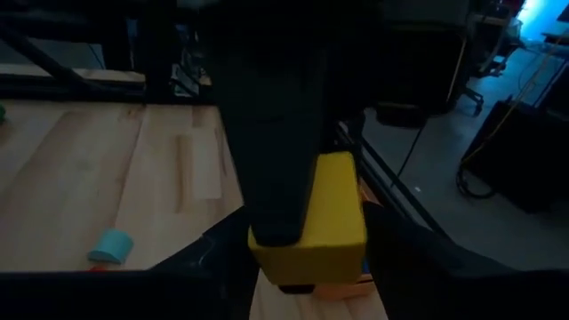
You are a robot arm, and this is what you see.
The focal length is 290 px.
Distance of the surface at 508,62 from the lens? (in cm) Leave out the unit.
329.9
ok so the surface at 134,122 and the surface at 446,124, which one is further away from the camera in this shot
surface at 446,124
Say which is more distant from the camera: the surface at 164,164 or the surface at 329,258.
surface at 164,164
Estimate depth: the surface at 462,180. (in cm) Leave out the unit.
211.2
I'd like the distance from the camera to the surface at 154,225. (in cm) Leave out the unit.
36.7
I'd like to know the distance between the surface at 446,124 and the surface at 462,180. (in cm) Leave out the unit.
119.8
